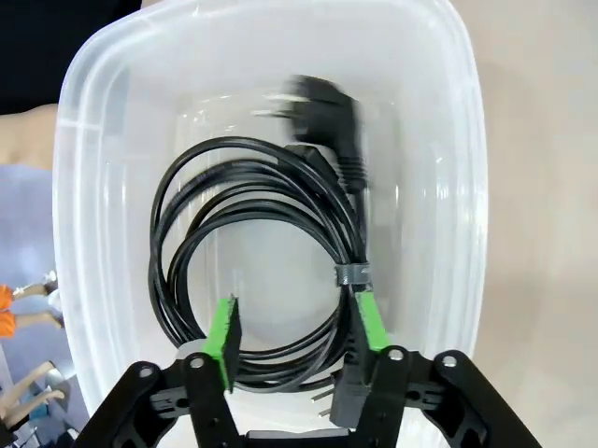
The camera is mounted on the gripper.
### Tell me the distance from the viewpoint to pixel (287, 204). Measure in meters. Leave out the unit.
0.216

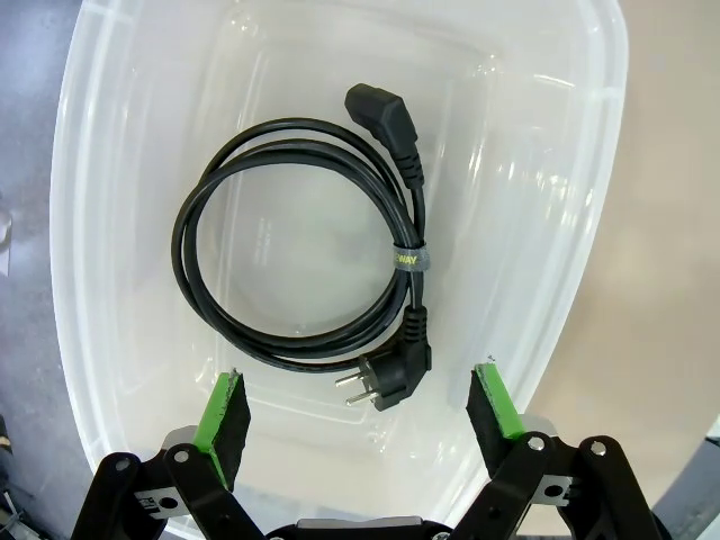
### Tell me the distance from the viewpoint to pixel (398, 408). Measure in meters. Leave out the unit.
0.294

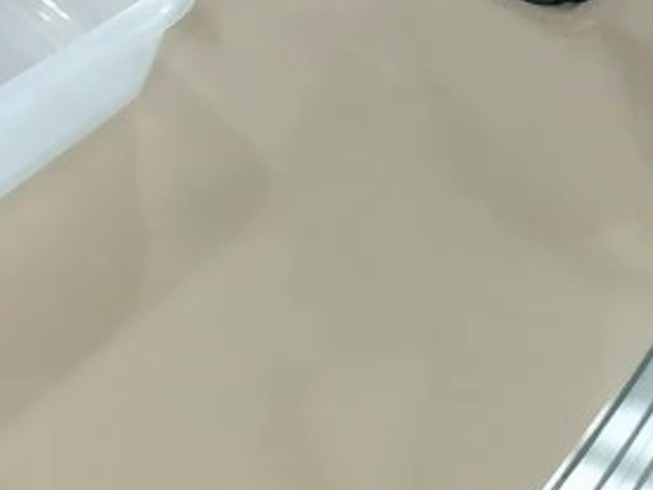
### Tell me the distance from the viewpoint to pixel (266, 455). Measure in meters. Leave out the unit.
0.449

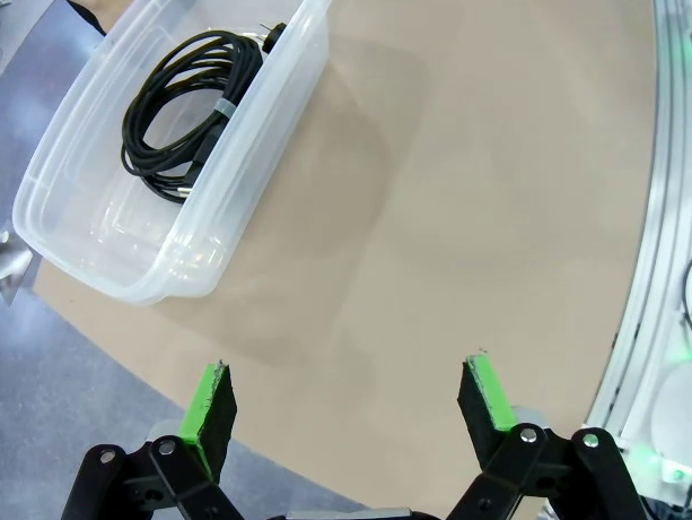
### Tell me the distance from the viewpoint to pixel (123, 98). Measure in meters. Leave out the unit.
0.368

